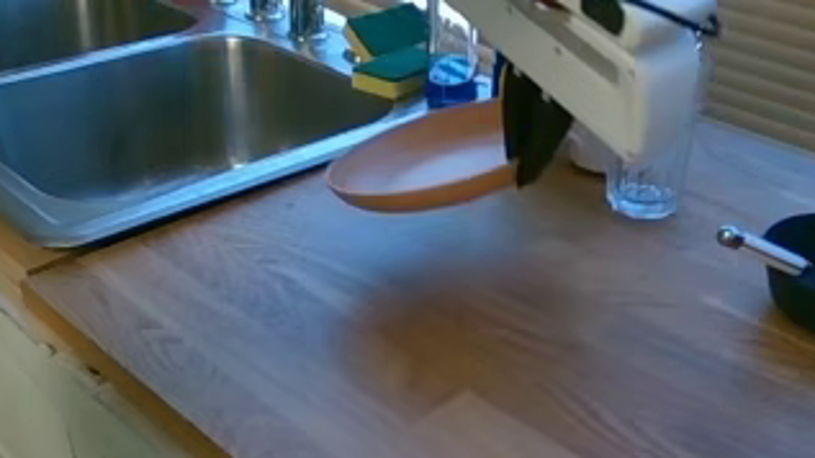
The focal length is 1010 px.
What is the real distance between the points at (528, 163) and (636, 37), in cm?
17.1
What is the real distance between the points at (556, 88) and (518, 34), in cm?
4.2
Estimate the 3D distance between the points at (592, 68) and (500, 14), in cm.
8.1
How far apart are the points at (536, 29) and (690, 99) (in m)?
0.102
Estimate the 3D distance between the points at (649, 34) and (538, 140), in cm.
15.0
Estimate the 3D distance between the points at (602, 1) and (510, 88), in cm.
14.1
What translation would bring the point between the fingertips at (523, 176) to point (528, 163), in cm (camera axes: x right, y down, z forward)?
0.2, -0.5, -3.1
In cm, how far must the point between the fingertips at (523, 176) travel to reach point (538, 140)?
5.4
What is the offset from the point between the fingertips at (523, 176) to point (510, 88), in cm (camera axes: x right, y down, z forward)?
-1.1, -5.1, -5.0
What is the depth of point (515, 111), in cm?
66.3
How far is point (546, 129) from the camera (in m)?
0.649
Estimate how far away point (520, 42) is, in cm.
61.6
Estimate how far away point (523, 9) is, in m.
0.601
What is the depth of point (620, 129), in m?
0.577
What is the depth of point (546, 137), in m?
0.659
